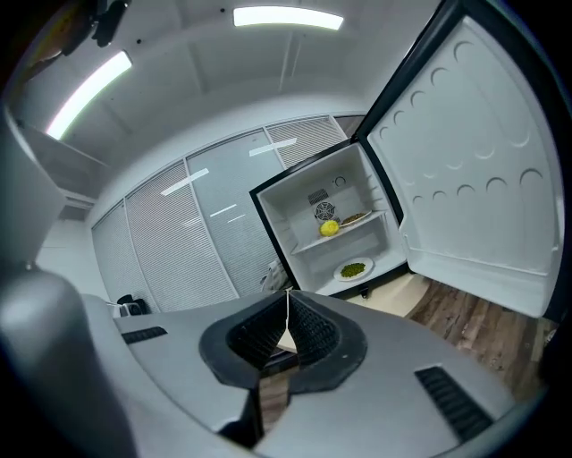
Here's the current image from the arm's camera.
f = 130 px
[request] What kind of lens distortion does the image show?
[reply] Strong fisheye distortion
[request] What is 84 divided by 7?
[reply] 84 divided by 7 is 12.
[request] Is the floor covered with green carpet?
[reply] No, it looks like wood.
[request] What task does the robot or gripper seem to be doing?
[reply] Reaching toward an open mini fridge, perhaps to move food
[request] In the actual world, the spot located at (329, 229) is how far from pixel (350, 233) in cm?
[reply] 21.5
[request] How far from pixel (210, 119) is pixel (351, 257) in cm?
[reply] 233.2
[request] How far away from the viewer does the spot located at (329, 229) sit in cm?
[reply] 41.6
